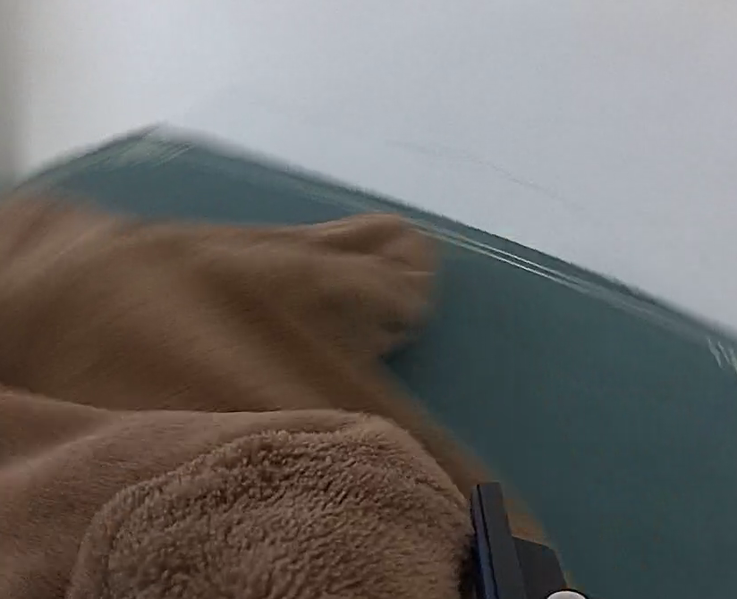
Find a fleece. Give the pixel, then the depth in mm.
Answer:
(284, 531), 78 mm

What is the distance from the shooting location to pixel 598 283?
0.508m

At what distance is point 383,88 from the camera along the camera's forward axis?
1.669 ft

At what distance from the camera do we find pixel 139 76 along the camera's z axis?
621 mm

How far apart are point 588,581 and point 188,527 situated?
0.816 ft

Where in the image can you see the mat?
[651,423]

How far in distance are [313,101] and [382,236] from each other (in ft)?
0.759

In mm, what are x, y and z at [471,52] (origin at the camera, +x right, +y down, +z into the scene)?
(87, -225, 457)

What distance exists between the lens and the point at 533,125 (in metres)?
0.465

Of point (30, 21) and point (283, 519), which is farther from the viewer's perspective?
point (30, 21)

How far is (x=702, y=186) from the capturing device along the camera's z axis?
0.418 m

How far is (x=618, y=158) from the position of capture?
0.444 metres

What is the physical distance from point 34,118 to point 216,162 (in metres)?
0.402

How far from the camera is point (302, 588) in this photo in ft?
0.227

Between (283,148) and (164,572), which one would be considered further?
(283,148)

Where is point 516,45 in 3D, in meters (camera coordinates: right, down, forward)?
(0.123, -0.227, 0.436)

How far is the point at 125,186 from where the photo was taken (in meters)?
0.547

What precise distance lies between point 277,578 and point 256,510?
1.4 centimetres

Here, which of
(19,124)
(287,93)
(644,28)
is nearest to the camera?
(644,28)
